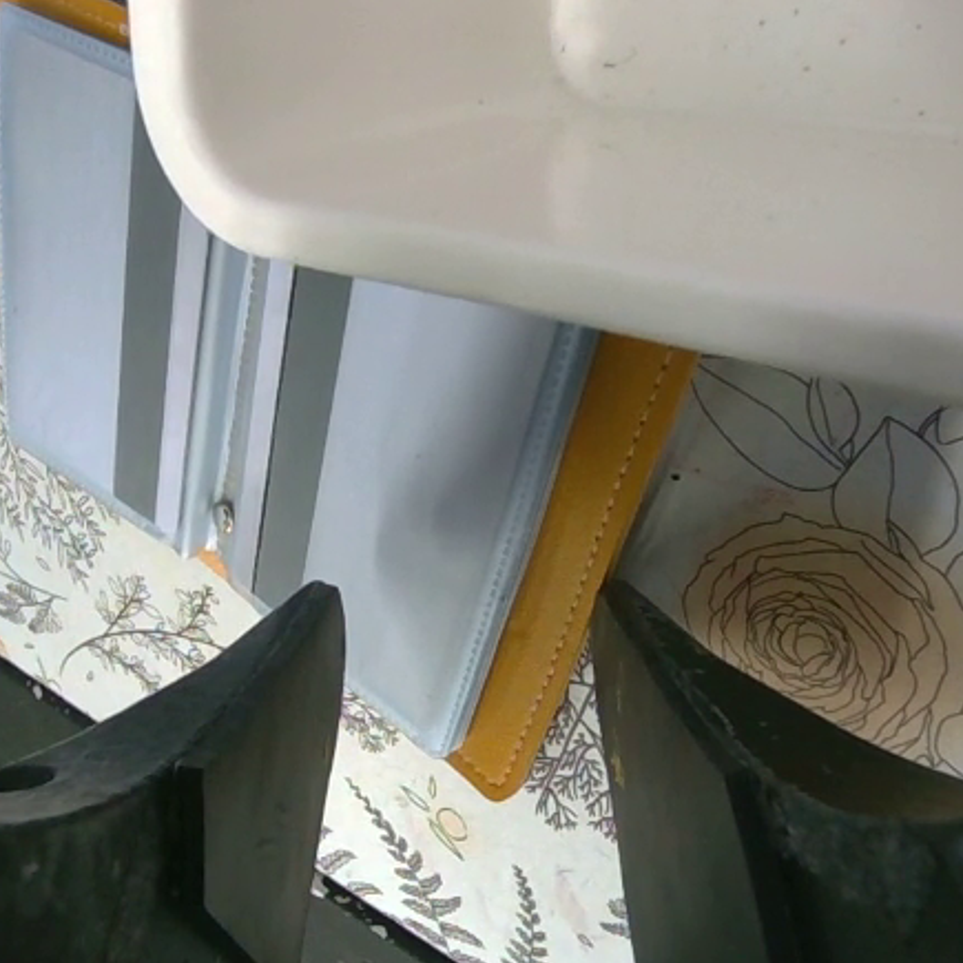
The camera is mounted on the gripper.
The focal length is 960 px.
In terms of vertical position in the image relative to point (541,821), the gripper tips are further up.
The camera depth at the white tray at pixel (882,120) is 10.5 centimetres.
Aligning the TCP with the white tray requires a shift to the right.
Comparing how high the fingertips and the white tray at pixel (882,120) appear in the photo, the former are lower.
